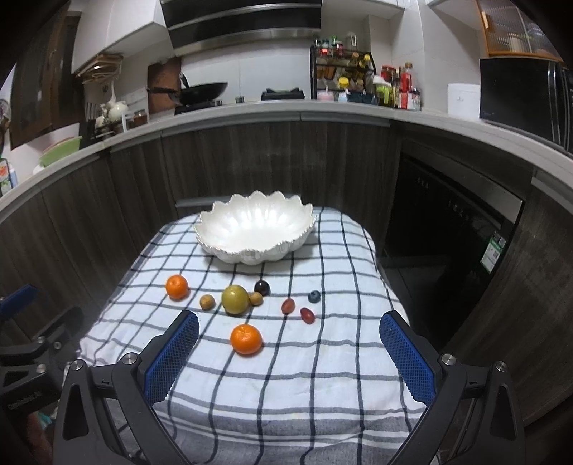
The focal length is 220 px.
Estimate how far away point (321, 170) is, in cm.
83.2
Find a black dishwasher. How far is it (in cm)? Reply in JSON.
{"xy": [452, 220], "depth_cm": 46.5}
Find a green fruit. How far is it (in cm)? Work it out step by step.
Position in the image: (235, 296)
Endpoints: (235, 284), (235, 314)
Apparent span = 314 - 284 = 30 px
Physical span: about 4.8 cm
Distance = focal length * physical span / apparent span = 220 * 4.8 / 30 = 35.2 cm
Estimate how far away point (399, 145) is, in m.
0.729
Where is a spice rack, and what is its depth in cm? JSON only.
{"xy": [339, 63], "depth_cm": 82.8}
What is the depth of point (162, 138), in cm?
73.7
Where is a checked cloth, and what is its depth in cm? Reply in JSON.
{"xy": [323, 394], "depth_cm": 22.7}
